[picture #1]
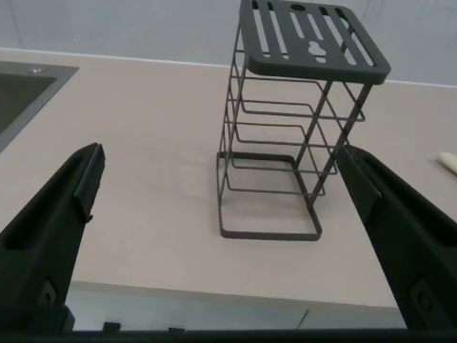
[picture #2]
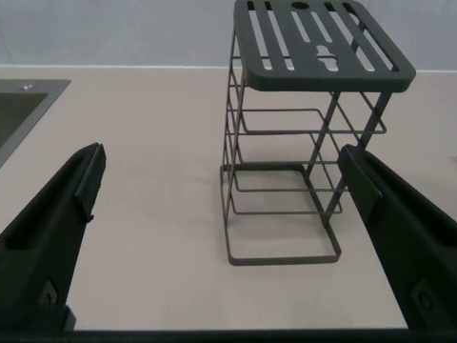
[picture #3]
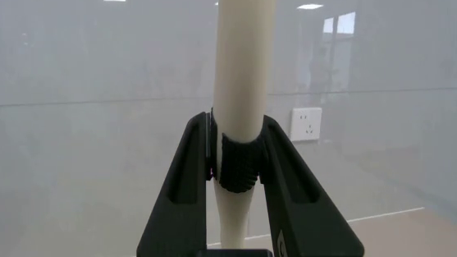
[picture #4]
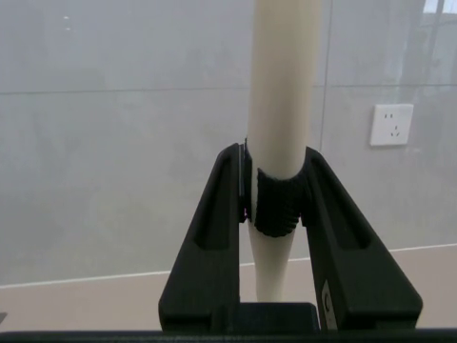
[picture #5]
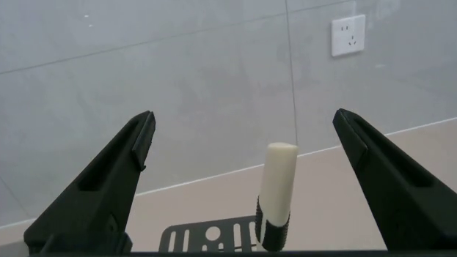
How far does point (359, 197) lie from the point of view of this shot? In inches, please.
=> roughly 20.8 inches
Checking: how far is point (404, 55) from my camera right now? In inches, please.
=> roughly 25.7 inches
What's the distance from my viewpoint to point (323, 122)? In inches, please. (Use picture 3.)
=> roughly 29.2 inches
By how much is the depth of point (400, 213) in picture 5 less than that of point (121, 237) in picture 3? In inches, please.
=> 21.2 inches
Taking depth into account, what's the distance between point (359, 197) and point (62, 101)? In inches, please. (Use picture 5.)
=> roughly 27.8 inches
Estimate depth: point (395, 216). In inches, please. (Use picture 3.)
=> roughly 34.8 inches
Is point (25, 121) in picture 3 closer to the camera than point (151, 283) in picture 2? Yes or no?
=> no
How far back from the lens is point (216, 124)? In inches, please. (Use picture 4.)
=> roughly 23.6 inches
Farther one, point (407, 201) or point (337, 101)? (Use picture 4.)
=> point (407, 201)
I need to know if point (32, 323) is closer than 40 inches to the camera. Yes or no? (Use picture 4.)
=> yes
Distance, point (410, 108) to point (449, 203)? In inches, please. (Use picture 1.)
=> roughly 11.4 inches
